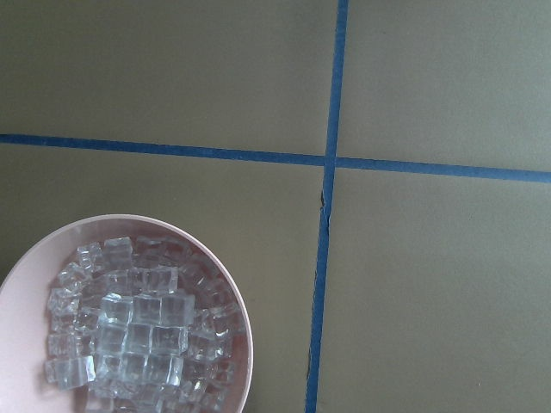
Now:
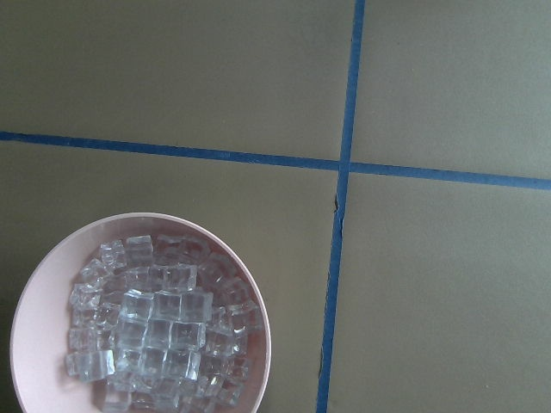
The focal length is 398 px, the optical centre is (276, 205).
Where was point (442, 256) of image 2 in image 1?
[432, 252]
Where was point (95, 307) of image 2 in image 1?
[74, 312]
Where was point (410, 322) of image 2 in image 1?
[399, 320]
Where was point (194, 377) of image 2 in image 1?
[176, 382]
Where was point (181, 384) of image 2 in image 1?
[163, 389]
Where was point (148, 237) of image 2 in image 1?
[127, 238]
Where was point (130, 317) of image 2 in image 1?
[109, 321]
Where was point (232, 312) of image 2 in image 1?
[213, 315]
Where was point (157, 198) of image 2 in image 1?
[137, 197]
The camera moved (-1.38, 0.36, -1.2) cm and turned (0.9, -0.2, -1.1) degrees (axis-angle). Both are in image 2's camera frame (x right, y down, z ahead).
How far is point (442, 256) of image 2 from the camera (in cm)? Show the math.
In image 1: (432, 252)
Lens distortion: small
With the camera's turn undone = (432, 252) rotated by (-0.9, 0.2, 1.1) degrees = (433, 261)
Shift in x = 433 − 442 = -9 px, too small to triangulate
Estimated depth ≈ 38.7 cm
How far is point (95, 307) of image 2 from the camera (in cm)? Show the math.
In image 1: (74, 312)
Lens distortion: small
With the camera's turn undone = (74, 312) rotated by (-0.9, 0.2, 1.1) degrees = (73, 315)
Shift in x = 73 − 95 = -22 px
Pixels from centre = 73 − 276 = -203 px
Depth = (focal length × move right − pixels from centre × move ahead) / shift = (398 × (-1.38) − (-203) × (-1.2)) / (-22) = (-549.24 − 243.6) / (-22) = -792.84 / (-22) = 36.0 cm
